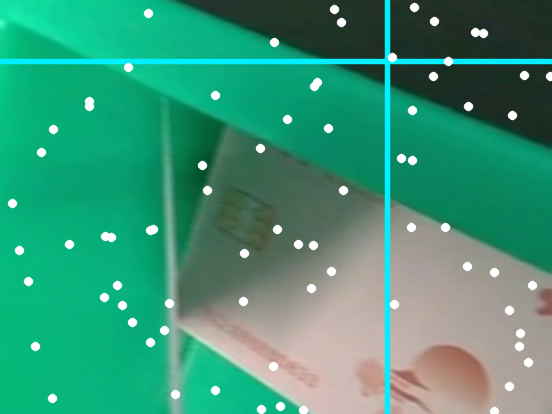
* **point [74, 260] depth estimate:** 14.2 centimeters
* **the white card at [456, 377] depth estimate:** 13.0 centimeters
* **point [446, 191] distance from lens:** 7.9 centimeters
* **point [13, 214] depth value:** 12.5 centimeters
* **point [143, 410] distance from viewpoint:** 18.5 centimeters
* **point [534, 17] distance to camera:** 15.4 centimeters
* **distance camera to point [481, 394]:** 12.8 centimeters
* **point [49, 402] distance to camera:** 15.4 centimeters
